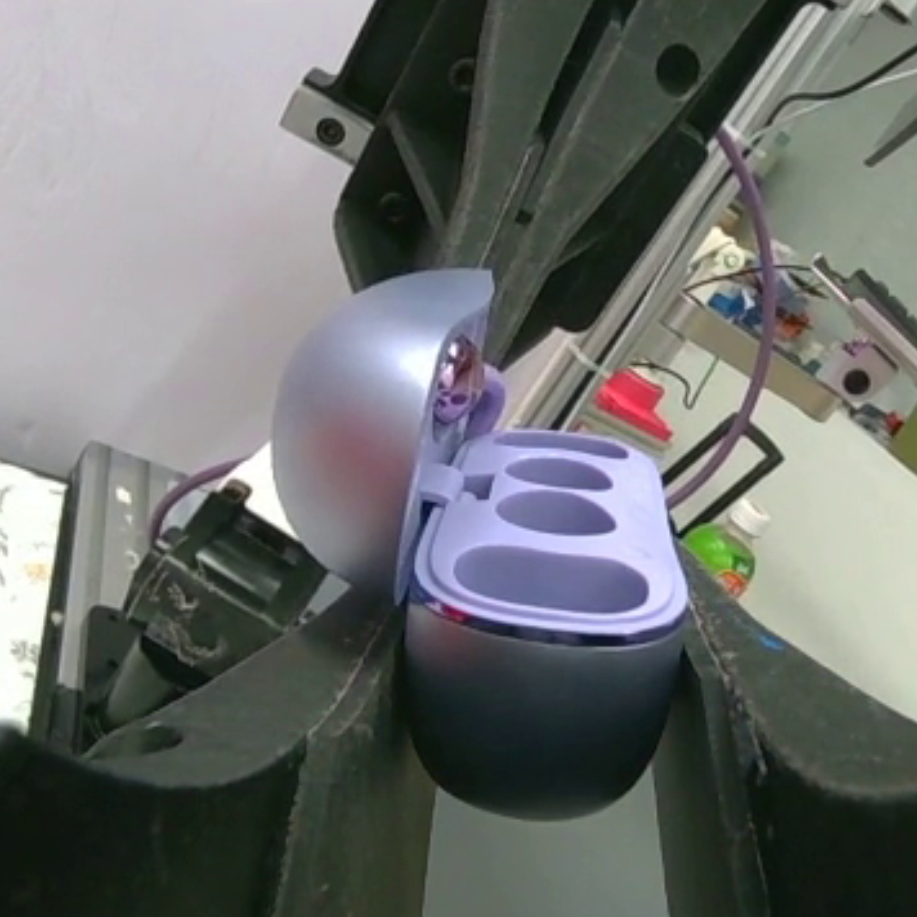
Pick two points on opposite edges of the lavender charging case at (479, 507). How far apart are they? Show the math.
Physical size: about 5.8 cm
Opposite edges: (361, 295), (633, 783)
Size in pixels = sqrt((633 - 361)^2 + (783 - 295)^2) = 559 px
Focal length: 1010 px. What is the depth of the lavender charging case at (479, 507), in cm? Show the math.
Depth = focal length * physical size / size in pixels = 1010 * 5.8 / 559 = 10.5 cm
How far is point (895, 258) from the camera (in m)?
3.156
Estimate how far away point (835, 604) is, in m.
2.598
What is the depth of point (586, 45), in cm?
17.0
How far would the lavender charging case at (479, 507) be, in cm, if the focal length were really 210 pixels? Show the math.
Depth = focal length * physical size / size in pixels = 210 * 5.8 / 559 = 2.2 cm
